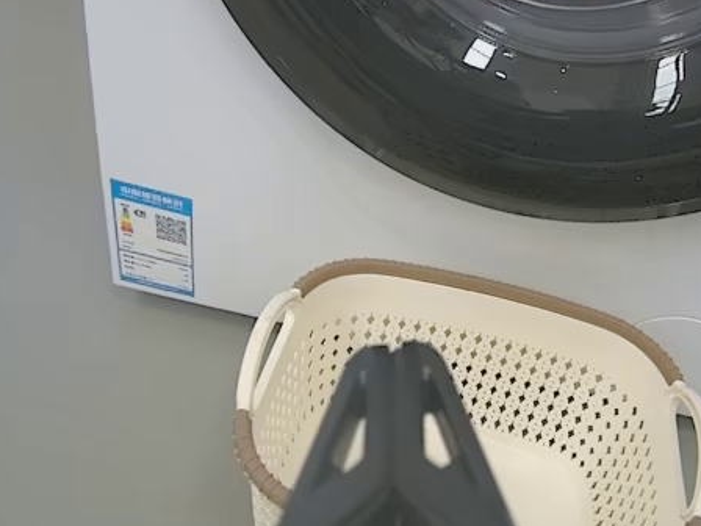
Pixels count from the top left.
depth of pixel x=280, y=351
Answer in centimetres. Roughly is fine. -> 50
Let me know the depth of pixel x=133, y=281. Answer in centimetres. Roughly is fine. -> 65
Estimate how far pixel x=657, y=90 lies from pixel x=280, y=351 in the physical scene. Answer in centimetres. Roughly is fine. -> 28
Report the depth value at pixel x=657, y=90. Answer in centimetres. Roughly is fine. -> 43
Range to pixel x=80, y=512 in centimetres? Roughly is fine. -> 53
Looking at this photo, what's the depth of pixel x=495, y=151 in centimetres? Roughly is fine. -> 46
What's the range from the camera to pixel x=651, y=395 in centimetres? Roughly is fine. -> 51
